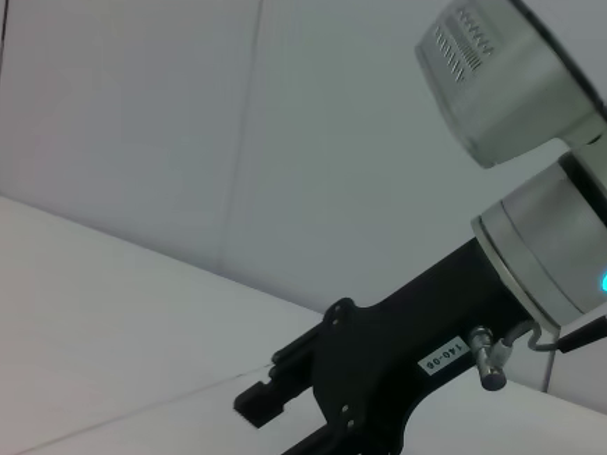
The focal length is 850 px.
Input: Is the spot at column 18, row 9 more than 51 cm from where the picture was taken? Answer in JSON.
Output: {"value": true}
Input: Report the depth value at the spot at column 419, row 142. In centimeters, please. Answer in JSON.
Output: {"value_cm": 84.8}
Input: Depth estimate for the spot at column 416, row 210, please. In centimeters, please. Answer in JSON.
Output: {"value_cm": 85.4}
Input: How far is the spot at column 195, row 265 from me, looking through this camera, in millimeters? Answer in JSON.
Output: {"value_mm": 1001}
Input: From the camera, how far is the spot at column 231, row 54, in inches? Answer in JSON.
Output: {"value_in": 37.7}
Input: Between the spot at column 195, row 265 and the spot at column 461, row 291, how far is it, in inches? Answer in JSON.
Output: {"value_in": 25.2}
